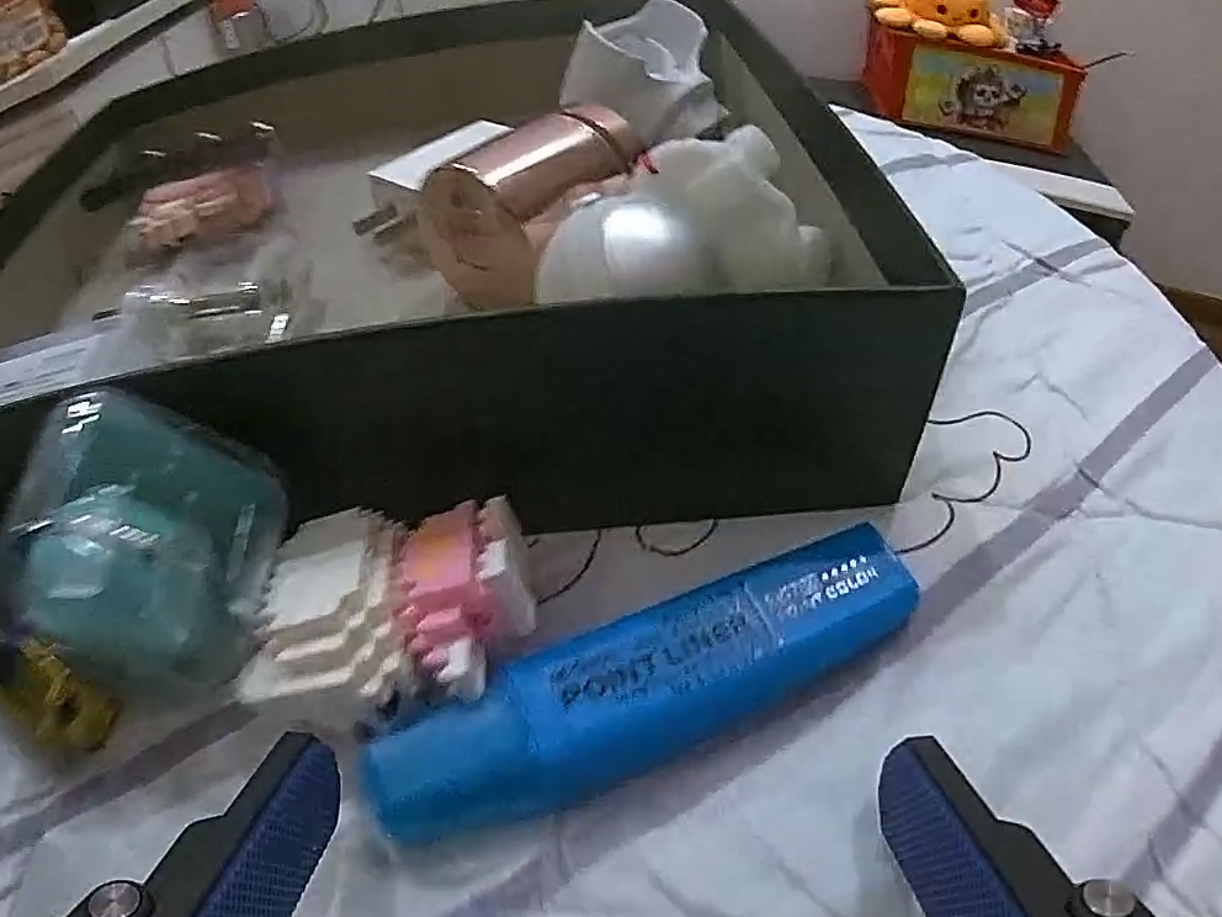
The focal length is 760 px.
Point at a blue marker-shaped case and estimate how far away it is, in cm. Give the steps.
Location: (644, 687)
Opposite edges: (611, 623), (671, 763)
Size in the image = √((671 − 611)² + (763 − 623)²) = 152 px
Physical size ≈ 2.6 cm
Distance = focal length × physical size / size in the image = 760 × 2.6 / 152 = 13.0 cm
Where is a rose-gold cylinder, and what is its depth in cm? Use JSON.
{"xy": [521, 194], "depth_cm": 16.9}
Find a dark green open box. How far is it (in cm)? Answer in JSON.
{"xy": [620, 403], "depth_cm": 12.9}
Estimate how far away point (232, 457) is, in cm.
12.2
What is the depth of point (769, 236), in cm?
15.2
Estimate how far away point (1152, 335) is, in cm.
18.7
